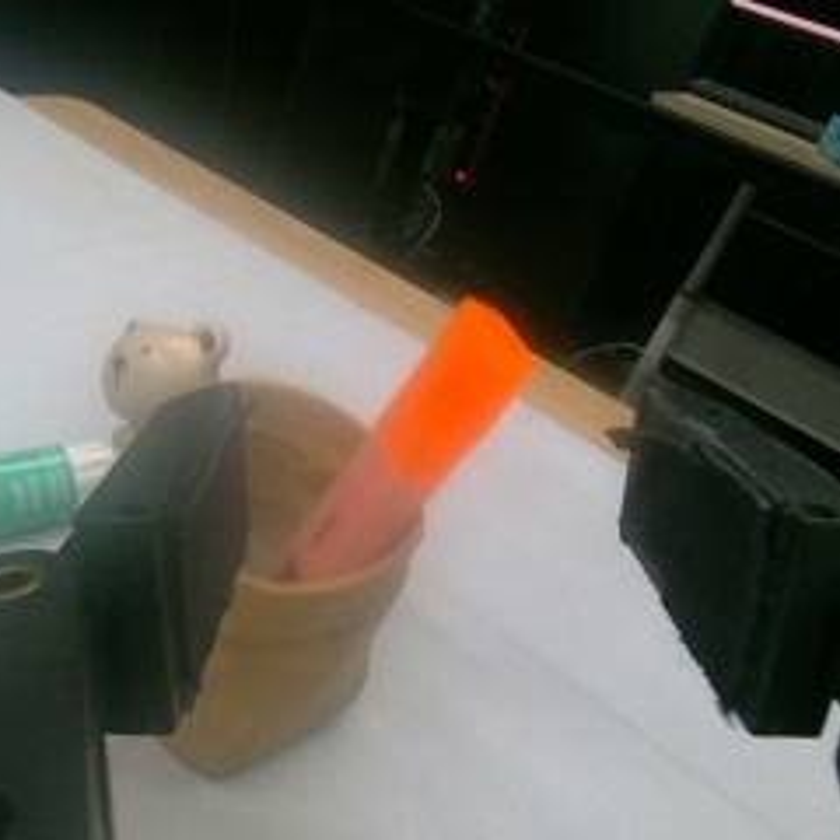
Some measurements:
Estimate the orange cap's real width, not how big it looks in the image. (Unit: metres) Answer: 0.020m
Tell me how long the orange cap is, end to end. (Unit: metres) Answer: 0.040m
Kindly provide the distance between the cup seen at (288,663) and the orange cap seen at (467,376). (Unit: metres) Answer: 0.076m
The cup is how far from the camera? (Unit: metres) Answer: 0.172m
